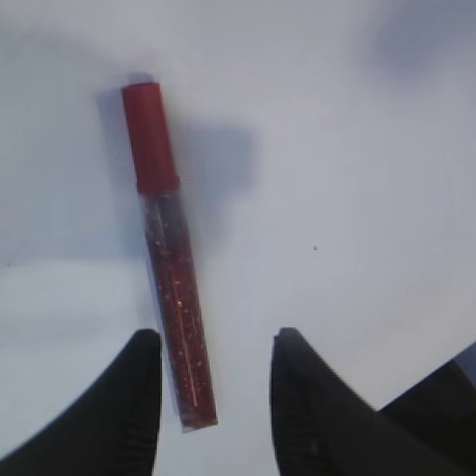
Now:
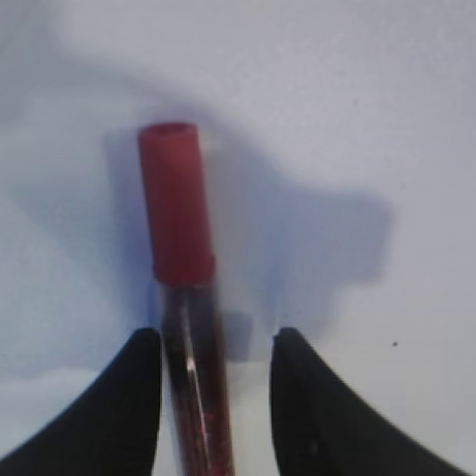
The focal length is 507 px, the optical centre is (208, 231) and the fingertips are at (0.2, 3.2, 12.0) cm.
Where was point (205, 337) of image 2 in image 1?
[175, 234]
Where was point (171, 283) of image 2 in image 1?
[150, 194]
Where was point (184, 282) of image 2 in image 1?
[158, 193]
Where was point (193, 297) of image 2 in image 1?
[164, 204]
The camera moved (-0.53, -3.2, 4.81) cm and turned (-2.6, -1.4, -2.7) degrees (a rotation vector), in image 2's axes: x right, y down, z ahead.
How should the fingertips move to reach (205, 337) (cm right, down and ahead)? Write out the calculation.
In image 1: (175, 234)
Lens distortion: small
Corrected for the turn = (175, 234) rotated by (2.6, 1.4, 2.7) degrees = (188, 210)
Disparity in y = 210 - 337 = -127 px
Pixels from centre = 210 - 231 = -21 px
Depth = (focal length × move down - pixels from centre × move ahead) / disparity = (507 × (-3.2) - (-21) × 4.81) / (-127) = (-1622.4 - (-101.01)) / (-127) = -1521.39 / (-127) = 12.0 cm
Right of the camera = (x - centre x) × depth / focal length = (205 - 208) × 12.0 / 507 = -0.1 cm
Down from the camera = (y - centre y) × depth / focal length = (337 - 231) × 12.0 / 507 = 2.5 cm
Offset = (right, down, depth) - fingertips = (-0.1, 2.5, 12.0) - (0.2, 3.2, 12.0) = (-0.3, -0.7, 0.0) cm
Between the fingers? yes
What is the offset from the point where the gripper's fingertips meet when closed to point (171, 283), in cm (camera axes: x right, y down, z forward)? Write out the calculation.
In image 1: (150, 194)
Lens distortion: small
Corrected for the turn = (150, 194) rotated by (2.6, 1.4, 2.7) degrees = (165, 168)
Disparity in y = 168 - 283 = -115 px
Pixels from centre = 168 - 231 = -63 px
Depth = (focal length × move down - pixels from centre × move ahead) / disparity = (507 × (-3.2) - (-63) × 4.81) / (-115) = (-1622.4 - (-303.03)) / (-115) = -1319.37 / (-115) = 11.5 cm
Right of the camera = (x - centre x) × depth / focal length = (171 - 208) × 11.5 / 507 = -0.8 cm
Down from the camera = (y - centre y) × depth / focal length = (283 - 231) × 11.5 / 507 = 1.2 cm
Offset = (right, down, depth) - fingertips = (-0.8, 1.2, 11.5) - (0.2, 3.2, 12.0) = (-1.0, -2.0, -0.5) cm
Between the fingers? no
